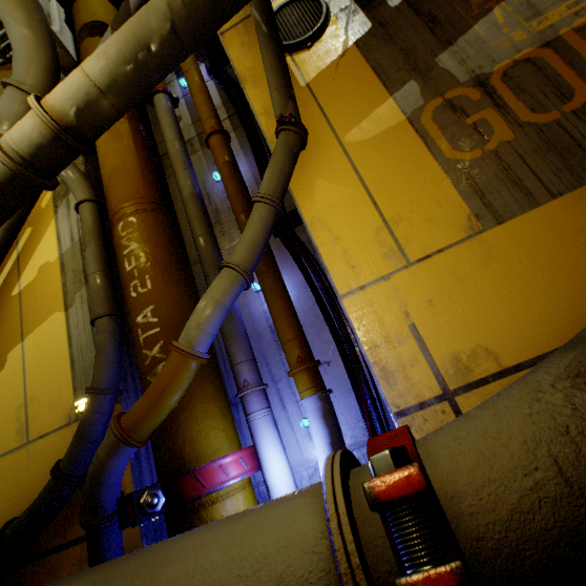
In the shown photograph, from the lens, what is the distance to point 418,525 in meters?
1.13

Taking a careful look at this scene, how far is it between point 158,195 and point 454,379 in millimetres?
3614

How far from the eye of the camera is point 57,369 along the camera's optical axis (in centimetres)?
376

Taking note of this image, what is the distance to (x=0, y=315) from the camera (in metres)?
4.28

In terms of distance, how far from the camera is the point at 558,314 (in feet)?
8.06

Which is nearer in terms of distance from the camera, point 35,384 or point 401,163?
point 401,163

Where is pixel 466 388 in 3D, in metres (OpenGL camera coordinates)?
(1.30, -0.71, -2.51)

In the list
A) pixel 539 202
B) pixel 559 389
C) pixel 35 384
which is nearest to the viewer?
pixel 559 389

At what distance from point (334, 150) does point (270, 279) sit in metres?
1.48

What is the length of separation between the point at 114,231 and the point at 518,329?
4.01 m

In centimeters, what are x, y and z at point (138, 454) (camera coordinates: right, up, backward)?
(-152, -157, -331)

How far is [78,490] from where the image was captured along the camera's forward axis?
3272 millimetres

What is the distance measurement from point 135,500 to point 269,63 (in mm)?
4109

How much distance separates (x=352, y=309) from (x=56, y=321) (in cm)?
346

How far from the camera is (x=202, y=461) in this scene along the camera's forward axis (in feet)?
9.09

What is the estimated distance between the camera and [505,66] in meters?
3.11

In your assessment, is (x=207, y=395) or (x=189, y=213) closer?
(x=207, y=395)

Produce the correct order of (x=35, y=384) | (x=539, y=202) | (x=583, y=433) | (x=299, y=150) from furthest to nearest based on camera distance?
(x=35, y=384), (x=299, y=150), (x=539, y=202), (x=583, y=433)

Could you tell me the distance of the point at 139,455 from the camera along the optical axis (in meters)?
3.31

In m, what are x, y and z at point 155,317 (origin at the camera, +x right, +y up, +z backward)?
(-1.32, -0.23, -3.24)

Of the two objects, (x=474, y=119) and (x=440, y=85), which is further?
(x=440, y=85)

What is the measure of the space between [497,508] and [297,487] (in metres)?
1.96

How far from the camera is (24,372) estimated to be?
12.8 feet
